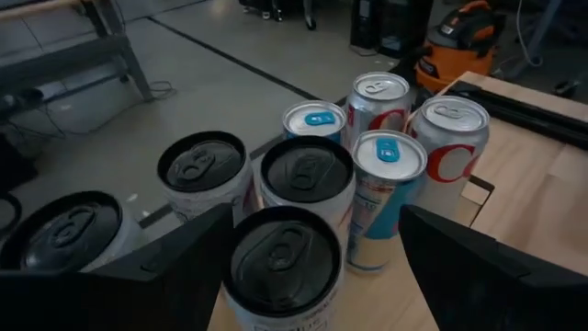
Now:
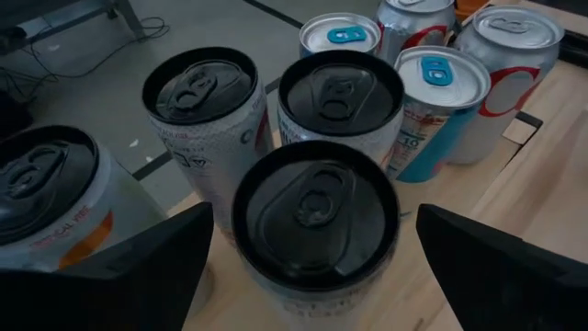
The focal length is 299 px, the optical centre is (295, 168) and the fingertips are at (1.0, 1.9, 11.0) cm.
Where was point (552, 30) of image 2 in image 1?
[482, 116]
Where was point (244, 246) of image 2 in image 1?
[228, 285]
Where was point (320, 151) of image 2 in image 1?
[288, 214]
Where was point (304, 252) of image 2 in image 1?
[270, 289]
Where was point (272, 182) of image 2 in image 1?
[252, 236]
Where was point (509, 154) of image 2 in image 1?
[472, 213]
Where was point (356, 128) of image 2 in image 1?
[317, 196]
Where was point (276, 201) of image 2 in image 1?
[253, 251]
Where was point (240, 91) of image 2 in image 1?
[232, 166]
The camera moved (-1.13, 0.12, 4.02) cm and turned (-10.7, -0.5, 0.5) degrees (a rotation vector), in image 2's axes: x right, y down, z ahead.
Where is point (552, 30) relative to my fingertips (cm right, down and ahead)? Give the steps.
In image 1: (482, 116)
Lens distortion: small
Corrected for the turn = (482, 116) rotated by (10.7, 0.5, -0.5) degrees = (495, 54)
Disparity in x = 495 − 552 = -57 px
Pixels from centre = 495 − 295 = 200 px
Depth = (focal length × move right − pixels from centre × move ahead) ÷ disparity = (299 × (-1.13) − 200 × 4.02) ÷ (-57) = (-337.87 − 804) ÷ (-57) = -1141.87 ÷ (-57) = 20.0 cm
Right of the camera ≈ 17.4 cm
Down from the camera ≈ -9.3 cm
From the fingertips = (right, down, depth) − fingertips = (17.4, -9.3, 20.0) − (1.0, 1.9, 11.0) = (16.4, -11.2, 9.0) cm
Between the fingers? no
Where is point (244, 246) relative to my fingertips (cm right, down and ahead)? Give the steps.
In image 1: (228, 285)
Lens distortion: small
Corrected for the turn = (228, 285) rotated by (10.7, 0.5, -0.5) degrees = (235, 225)
Disparity in y = 225 − 246 = -21 px
Pixels from centre = 225 − 168 = 57 px
Depth = (focal length × move down − pixels from centre × move ahead) ÷ disparity = (299 × 0.12 − 57 × 4.02) ÷ (-21) = (35.88 − 229.14) ÷ (-21) = -193.26 ÷ (-21) = 9.2 cm
Right of the camera = (x − centre x) × depth ÷ focal length = (244 − 295) × 9.2 ÷ 299 = -1.6 cm
Down from the camera = (y − centre y) × depth ÷ focal length = (246 − 168) × 9.2 ÷ 299 = 2.4 cm
From the fingertips = (right, down, depth) − fingertips = (-1.6, 2.4, 9.2) − (1.0, 1.9, 11.0) = (-2.6, 0.5, -1.8) cm
Between the fingers? maybe
